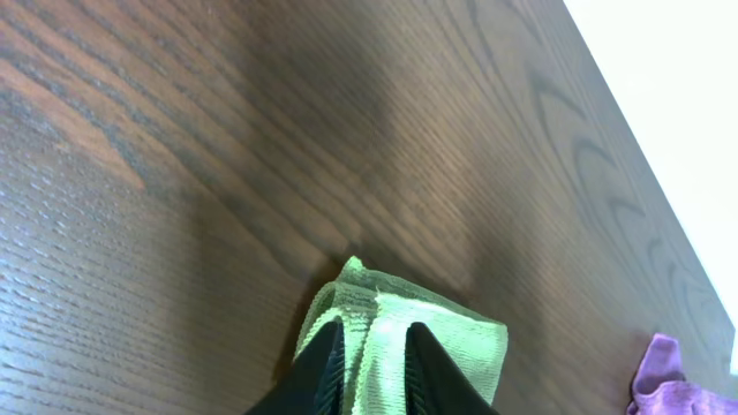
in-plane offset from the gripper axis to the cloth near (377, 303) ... Right 0.003 m, then down 0.047 m.
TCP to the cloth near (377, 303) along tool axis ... 0.069 m.
